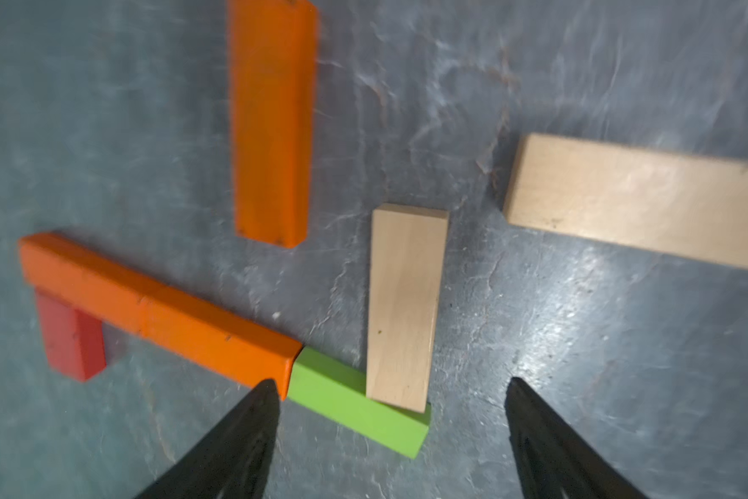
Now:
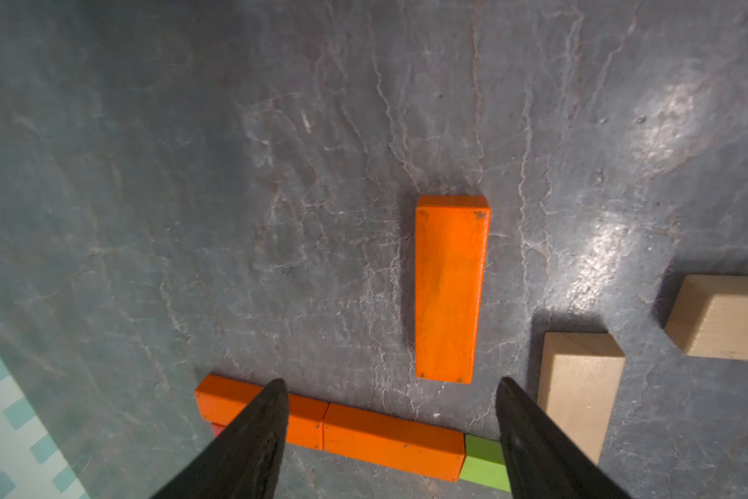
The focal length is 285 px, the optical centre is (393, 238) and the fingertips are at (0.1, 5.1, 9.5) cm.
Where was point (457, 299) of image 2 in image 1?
[273, 120]
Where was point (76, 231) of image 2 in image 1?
out of view
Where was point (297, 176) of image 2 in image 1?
out of view
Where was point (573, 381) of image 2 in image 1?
[393, 245]
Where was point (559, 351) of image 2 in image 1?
[382, 209]
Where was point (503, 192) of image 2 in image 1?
[335, 7]
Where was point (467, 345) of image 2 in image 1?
[287, 192]
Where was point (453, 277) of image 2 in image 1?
[268, 87]
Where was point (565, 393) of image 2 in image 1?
[388, 267]
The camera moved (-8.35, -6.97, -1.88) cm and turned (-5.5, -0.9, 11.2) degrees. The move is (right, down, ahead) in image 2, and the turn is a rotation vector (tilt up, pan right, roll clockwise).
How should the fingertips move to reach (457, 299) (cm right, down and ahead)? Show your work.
Same point in image 1: (273, 120)
Lens distortion: small
Corrected for the turn = (273, 120) rotated by (5.5, 0.9, -11.2) degrees = (249, 114)
Parallax in x = 249 − 457 = -208 px
Pixels from centre = 249 − 393 = -144 px
Depth = (focal length × move right − pixels from centre × move ahead) / parallax = (285 × (-8.35) − (-144) × (-1.88)) / (-208) = (-2379.75 − 270.72) / (-208) = -2650.47 / (-208) = 12.7 cm
Right of the camera ≈ 2.9 cm
Down from the camera ≈ 2.5 cm
From the fingertips = (right, down, depth) − fingertips = (2.9, 2.5, 12.7) − (0.1, 5.1, 9.5) = (2.8, -2.6, 3.2) cm
Between the fingers? no
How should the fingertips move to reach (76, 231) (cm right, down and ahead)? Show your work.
Same point in image 1: out of view, so can't triangulate
Estimated depth ≈ 17.2 cm
Right of the camera ≈ -19.3 cm
Down from the camera ≈ -0.4 cm
From the fingertips = (right, down, depth) − fingertips = (-19.3, -0.4, 17.2) − (0.1, 5.1, 9.5) = (-19.4, -5.5, 7.7) cm
Between the fingers? no
